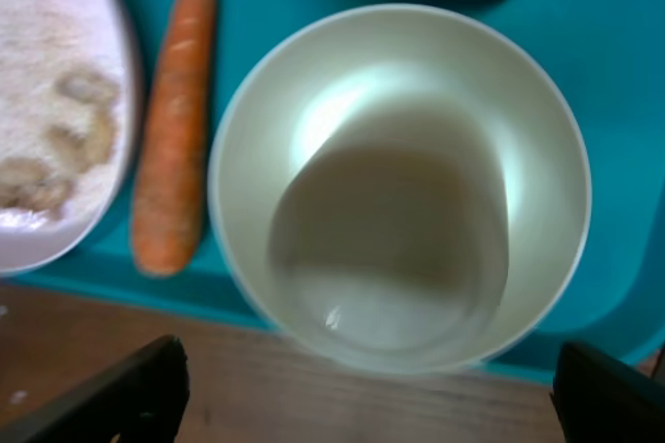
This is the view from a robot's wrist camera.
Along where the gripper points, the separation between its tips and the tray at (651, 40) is 96 mm.
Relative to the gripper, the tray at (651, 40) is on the right.
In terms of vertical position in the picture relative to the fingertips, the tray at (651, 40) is further up.
